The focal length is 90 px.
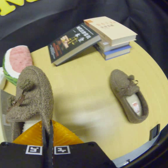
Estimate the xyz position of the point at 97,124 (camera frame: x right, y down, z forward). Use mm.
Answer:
(61, 161, 303)

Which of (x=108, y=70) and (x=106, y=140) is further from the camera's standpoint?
(x=108, y=70)

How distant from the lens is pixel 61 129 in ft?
0.354

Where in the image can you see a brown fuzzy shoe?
[32,95]

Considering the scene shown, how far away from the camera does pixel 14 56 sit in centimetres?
34.1

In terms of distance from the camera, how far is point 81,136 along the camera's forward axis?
286 millimetres

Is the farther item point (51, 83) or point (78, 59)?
point (78, 59)

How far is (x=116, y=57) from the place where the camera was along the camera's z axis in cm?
44.1

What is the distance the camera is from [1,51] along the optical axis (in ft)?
1.541

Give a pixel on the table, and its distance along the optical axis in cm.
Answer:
(89, 101), 35.0 cm

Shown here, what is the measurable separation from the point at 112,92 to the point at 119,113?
0.098 meters

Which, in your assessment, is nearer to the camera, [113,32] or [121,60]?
[113,32]

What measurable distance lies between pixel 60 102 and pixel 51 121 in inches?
9.62

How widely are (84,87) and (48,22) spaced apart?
1.826ft

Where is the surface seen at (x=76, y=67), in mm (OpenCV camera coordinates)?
(-34, -86, 434)

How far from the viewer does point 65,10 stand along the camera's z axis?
449 millimetres

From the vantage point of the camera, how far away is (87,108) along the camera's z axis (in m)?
0.337

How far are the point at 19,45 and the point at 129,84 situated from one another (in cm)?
73.4

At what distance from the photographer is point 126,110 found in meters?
0.288
